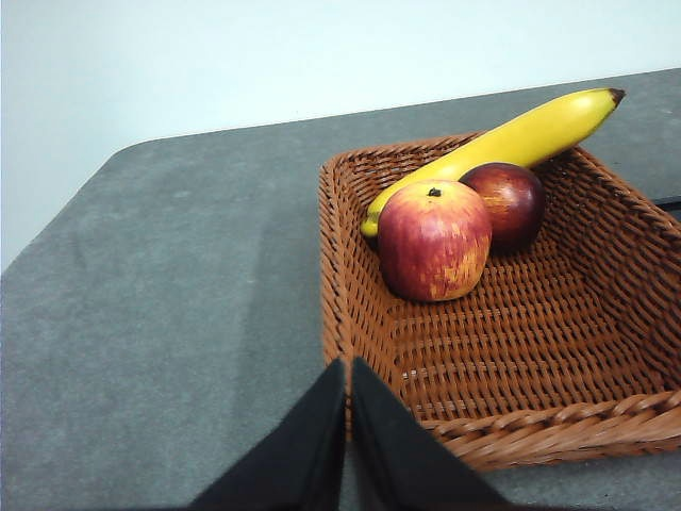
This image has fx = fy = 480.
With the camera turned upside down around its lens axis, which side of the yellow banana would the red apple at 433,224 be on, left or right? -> right
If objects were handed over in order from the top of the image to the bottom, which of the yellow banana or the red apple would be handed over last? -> the red apple
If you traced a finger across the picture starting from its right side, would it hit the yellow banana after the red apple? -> no
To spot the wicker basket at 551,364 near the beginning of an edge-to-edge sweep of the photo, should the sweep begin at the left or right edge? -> right
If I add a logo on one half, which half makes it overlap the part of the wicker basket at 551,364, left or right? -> right
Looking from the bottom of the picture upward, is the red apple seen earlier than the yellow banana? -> yes
